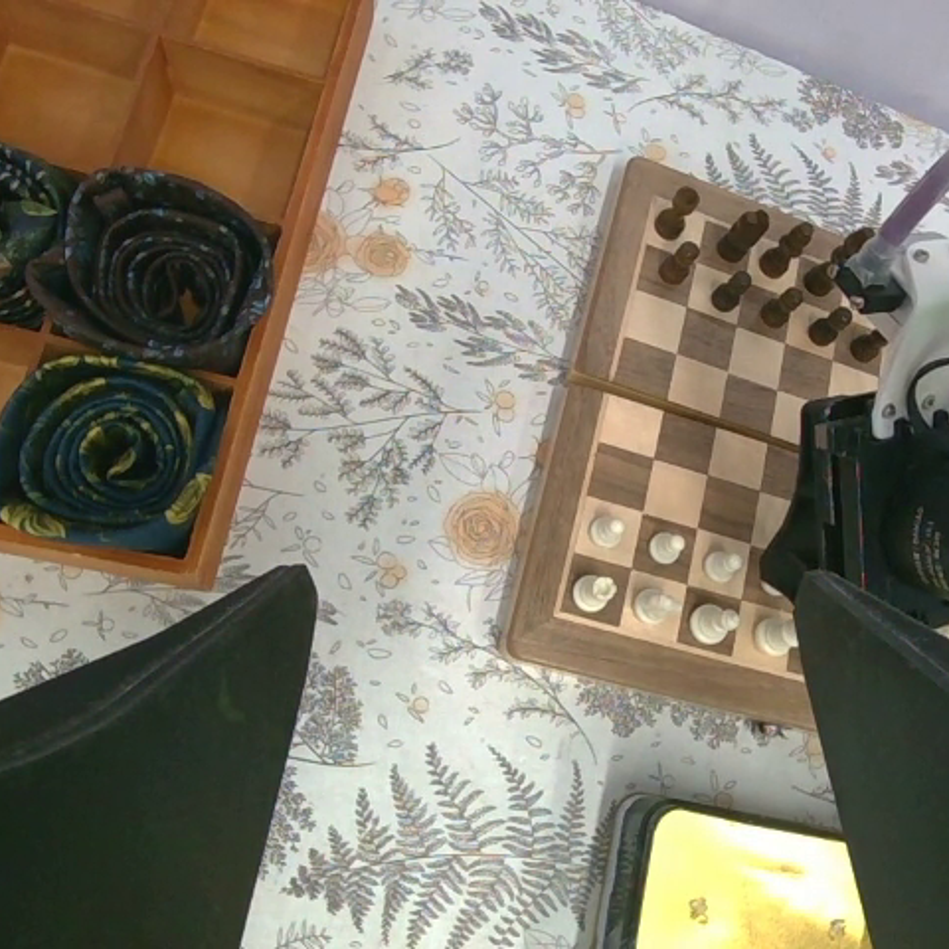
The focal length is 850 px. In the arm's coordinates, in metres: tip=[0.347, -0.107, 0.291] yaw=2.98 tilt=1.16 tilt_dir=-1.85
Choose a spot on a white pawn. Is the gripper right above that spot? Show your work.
White pawn: pixel (716, 621)
Going straight down, the gripper lands at: (415, 674)
Offset right in the picture ≈ 0.147 m
Offset up in the picture ≈ 0.026 m
Picture right, in the arm's axes = (cos(yaw), sin(yaw)) = (cos(2.98), sin(2.98)) = (-0.987, 0.161)
Picture up, in the arm's axes = (-sin(yaw), cos(yaw)) = (-0.161, -0.987)
Move = offset right * picture right + offset up * picture up = 0.147 * (-0.987, 0.161) + 0.026 * (-0.161, -0.987) = (-0.149, -0.002) m
Goal = tip + move = (0.347, -0.107) + (-0.149, -0.002) = (0.198, -0.109) m
Length of the move = sqrt((-0.149)^2 + (-0.002)^2) = 0.149 m
Lined up (within 0.02 m)? 0.149 >= 0.02, so no
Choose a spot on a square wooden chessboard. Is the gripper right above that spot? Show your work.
Square wooden chessboard: pixel (692, 384)
Going straight down, the gripper lands at: (415, 674)
Offset right in the picture ≈ 0.139 m
Offset up in the picture ≈ 0.153 m
Picture right, in the arm's axes = (cos(yaw), sin(yaw)) = (cos(2.98), sin(2.98)) = (-0.987, 0.161)
Picture up, in the arm's axes = (-sin(yaw), cos(yaw)) = (-0.161, -0.987)
Move = offset right * picture right + offset up * picture up = 0.139 * (-0.987, 0.161) + 0.153 * (-0.161, -0.987) = (-0.162, -0.129) m
Goal = tip + move = (0.347, -0.107) + (-0.162, -0.129) = (0.185, -0.236) m
Length of the move = sqrt((-0.162)^2 + (-0.129)^2) = 0.207 m
Lined up (within 0.02 m)? 0.207 >= 0.02, so no
